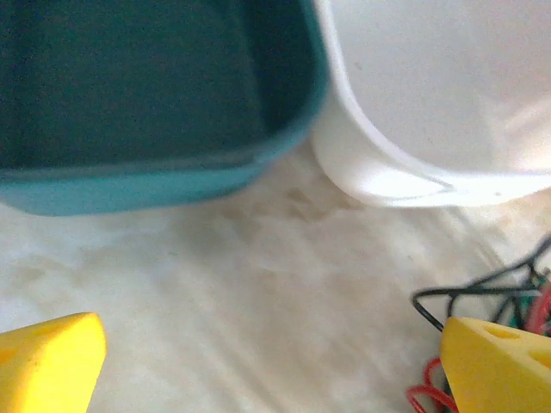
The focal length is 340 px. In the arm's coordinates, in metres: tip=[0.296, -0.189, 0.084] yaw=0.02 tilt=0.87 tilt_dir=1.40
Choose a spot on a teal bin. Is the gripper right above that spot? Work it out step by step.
Teal bin: pixel (140, 103)
Going straight down, the gripper lands at: (237, 339)
Gap right in the picture ≈ -0.061 m
Gap up in the picture ≈ 0.119 m
Picture right, in the arm's axes = (cos(yaw), sin(yaw)) = (cos(0.02), sin(0.02)) = (1.000, 0.020)
Picture up, in the arm's axes = (-sin(yaw), cos(yaw)) = (-0.020, 1.000)
Move = gap right · picture right + gap up · picture up = -0.061 · (1.000, 0.020) + 0.119 · (-0.020, 1.000) = (-0.063, 0.118) m
Target = tip + move = (0.296, -0.189) + (-0.063, 0.118) = (0.233, -0.071) m
Distance to move = √((-0.063)² + 0.118²) = 0.134 m
Lined up (within 0.02 m)? 0.134 ≥ 0.02, so no
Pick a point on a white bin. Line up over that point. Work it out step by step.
White bin: pixel (435, 120)
Going straight down, the gripper lands at: (237, 339)
Gap right in the picture ≈ 0.122 m
Gap up in the picture ≈ 0.137 m
Picture right, in the arm's axes = (cos(yaw), sin(yaw)) = (cos(0.02), sin(0.02)) = (1.000, 0.020)
Picture up, in the arm's axes = (-sin(yaw), cos(yaw)) = (-0.020, 1.000)
Move = gap right · picture right + gap up · picture up = 0.122 · (1.000, 0.020) + 0.137 · (-0.020, 1.000) = (0.119, 0.139) m
Target = tip + move = (0.296, -0.189) + (0.119, 0.139) = (0.415, -0.050) m
Distance to move = √(0.119² + 0.139²) = 0.183 m
Lined up before moving (within 0.02 m)? 0.183 ≥ 0.02, so no
